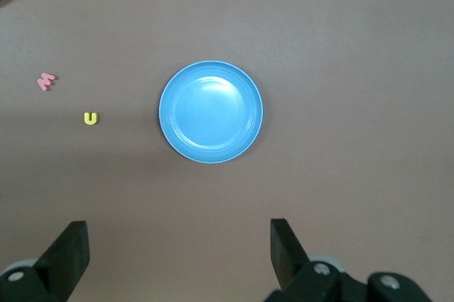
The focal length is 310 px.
axial distance tip to the plate at (210,112) - 445 mm
jaw alignment to the plate at (210,112) - 34 mm to the right, 7 mm up
